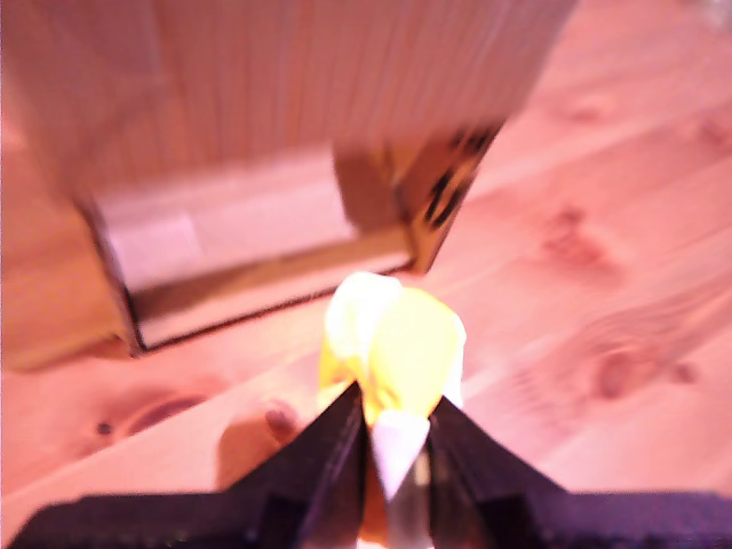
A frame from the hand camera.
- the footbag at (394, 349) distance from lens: 11 cm.
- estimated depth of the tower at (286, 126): 15 cm.
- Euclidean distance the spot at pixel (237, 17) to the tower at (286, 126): 4 cm.
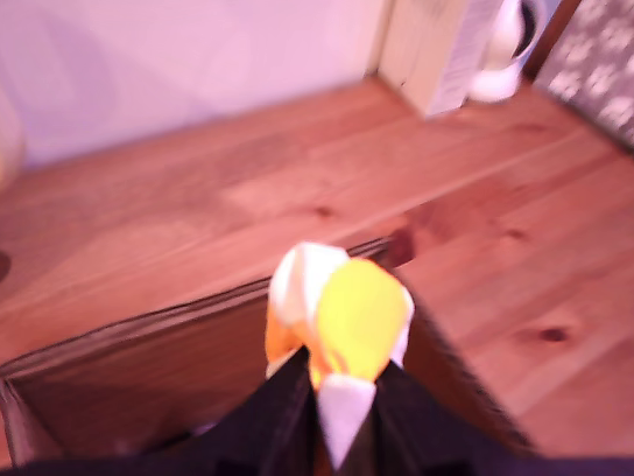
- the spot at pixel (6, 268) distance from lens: 39 cm.
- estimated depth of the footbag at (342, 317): 10 cm.
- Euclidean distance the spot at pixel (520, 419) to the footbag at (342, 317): 32 cm.
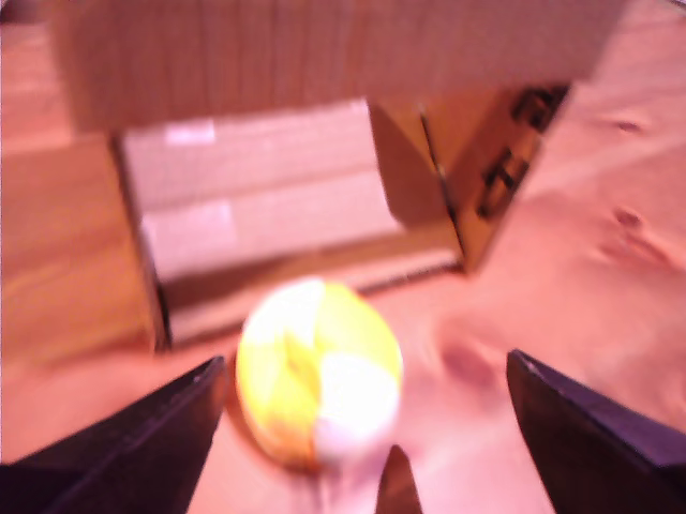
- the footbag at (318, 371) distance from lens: 15 cm.
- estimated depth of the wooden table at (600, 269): 25 cm.
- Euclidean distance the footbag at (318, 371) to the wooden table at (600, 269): 18 cm.
